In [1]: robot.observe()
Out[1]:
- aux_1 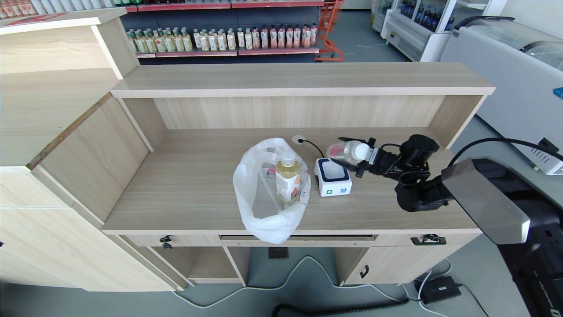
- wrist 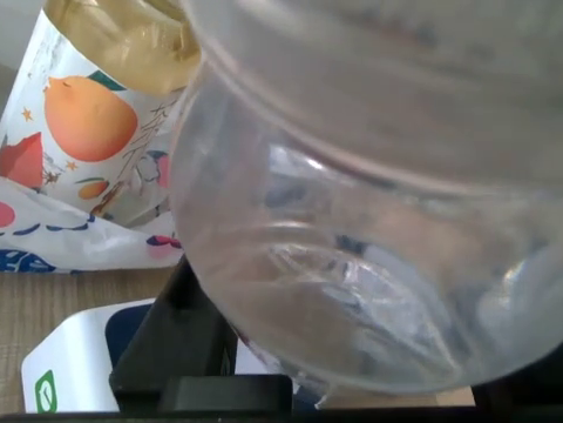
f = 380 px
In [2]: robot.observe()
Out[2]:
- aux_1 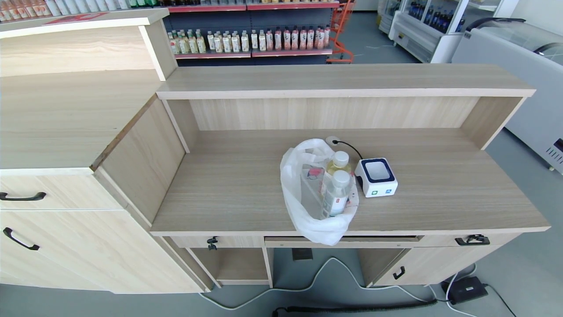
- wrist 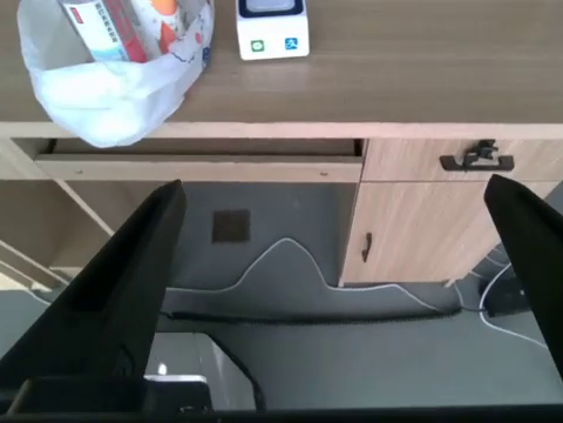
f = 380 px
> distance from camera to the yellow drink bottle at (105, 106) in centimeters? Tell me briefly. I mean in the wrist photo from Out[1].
17.5 cm or so.
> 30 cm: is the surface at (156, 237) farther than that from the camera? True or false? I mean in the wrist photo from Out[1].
false
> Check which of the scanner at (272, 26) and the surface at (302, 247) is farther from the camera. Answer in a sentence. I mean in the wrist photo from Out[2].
The farther one is the surface at (302, 247).
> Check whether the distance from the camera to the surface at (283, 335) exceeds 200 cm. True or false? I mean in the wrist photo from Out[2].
false
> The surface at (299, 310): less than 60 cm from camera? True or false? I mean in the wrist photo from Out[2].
false
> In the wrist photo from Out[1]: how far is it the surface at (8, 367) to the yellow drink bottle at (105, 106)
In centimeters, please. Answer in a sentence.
My estimate is 12.8 cm.
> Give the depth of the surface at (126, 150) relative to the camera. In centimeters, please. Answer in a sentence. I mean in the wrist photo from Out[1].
I'd estimate 20.1 cm.
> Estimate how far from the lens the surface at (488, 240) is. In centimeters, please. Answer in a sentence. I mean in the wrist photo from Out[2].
I'd say 76.3 cm.
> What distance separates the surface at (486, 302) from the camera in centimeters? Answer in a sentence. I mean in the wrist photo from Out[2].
I'd say 103.1 cm.
